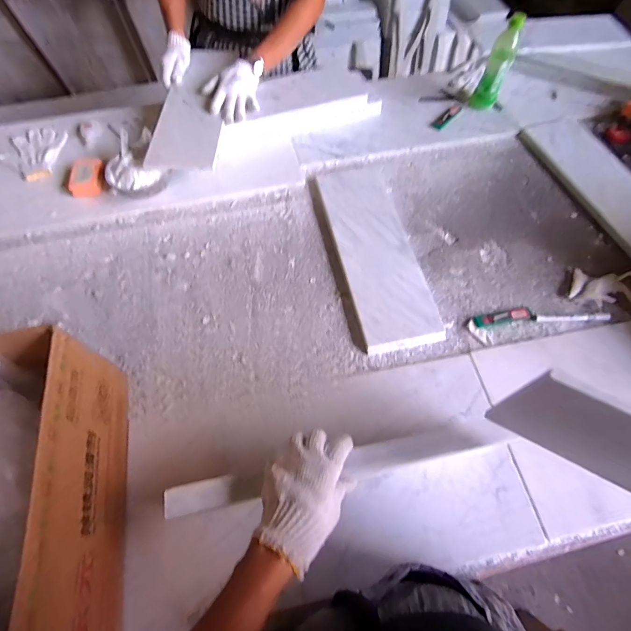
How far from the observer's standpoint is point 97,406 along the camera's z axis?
0.53m

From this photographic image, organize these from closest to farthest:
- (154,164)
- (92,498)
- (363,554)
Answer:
1. (92,498)
2. (363,554)
3. (154,164)

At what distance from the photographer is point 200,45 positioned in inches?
41.56

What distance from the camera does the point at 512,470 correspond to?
1.881ft

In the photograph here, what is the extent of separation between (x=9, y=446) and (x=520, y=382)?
2.468 feet

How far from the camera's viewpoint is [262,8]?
92.9 centimetres

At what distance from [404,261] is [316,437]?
46.1cm

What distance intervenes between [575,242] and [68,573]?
103.6 cm

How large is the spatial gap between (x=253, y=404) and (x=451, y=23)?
2.13m

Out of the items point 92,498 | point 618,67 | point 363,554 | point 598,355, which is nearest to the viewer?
point 92,498

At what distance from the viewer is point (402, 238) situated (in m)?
0.79

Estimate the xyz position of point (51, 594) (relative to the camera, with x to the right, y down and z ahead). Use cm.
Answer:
(-27.3, 28.8, 37.6)

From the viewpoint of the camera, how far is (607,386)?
2.127 ft

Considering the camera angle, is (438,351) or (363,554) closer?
(363,554)

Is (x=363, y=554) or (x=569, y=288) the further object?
(x=569, y=288)

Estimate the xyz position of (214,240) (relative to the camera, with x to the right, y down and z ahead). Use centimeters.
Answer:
(-22.5, -16.8, 81.2)

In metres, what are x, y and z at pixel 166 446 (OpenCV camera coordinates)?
(-0.248, 0.217, 0.605)

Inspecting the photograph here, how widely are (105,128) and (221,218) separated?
45.6 centimetres

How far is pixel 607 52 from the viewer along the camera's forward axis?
1.01 m

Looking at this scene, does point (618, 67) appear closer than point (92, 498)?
No

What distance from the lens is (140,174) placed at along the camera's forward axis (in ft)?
2.66

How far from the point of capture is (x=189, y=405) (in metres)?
0.65

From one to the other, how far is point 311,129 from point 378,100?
0.625 feet
